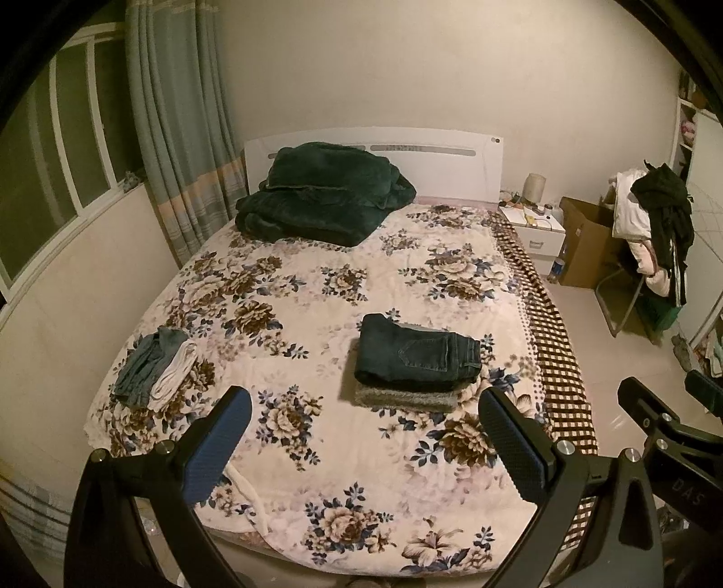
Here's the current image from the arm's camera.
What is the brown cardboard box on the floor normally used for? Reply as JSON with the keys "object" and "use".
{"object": "cardboard box", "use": "storing or carrying things"}

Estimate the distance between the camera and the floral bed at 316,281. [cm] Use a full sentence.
Looking through the camera, the floral bed at 316,281 is about 107.9 cm away.

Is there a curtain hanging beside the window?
Yes, a curtain hangs beside the window.

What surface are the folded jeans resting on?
They are resting on a bed with a flower-patterned cover.

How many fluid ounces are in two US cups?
16 fluid ounces

